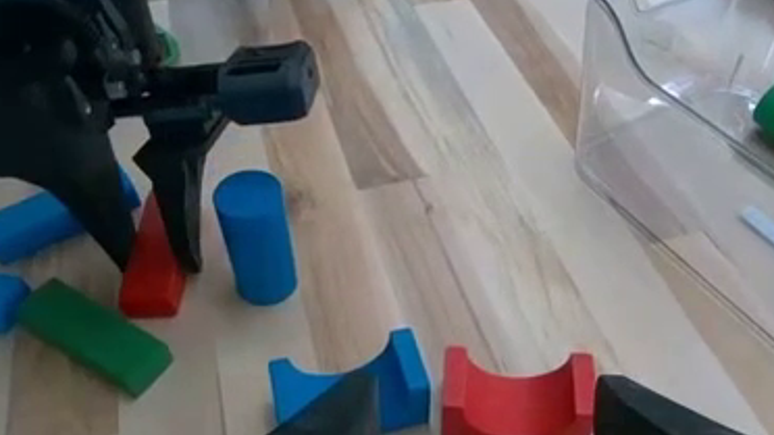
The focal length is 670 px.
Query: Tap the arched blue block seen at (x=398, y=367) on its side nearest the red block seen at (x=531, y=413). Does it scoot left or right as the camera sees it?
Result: left
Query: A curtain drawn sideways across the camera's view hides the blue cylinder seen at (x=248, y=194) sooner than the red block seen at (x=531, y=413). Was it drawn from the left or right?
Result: left
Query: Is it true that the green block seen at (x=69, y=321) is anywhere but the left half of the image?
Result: no
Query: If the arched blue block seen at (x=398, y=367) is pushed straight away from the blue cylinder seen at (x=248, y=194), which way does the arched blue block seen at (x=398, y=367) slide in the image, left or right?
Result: right
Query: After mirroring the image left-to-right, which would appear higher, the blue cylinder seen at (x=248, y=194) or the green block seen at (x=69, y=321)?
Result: the blue cylinder
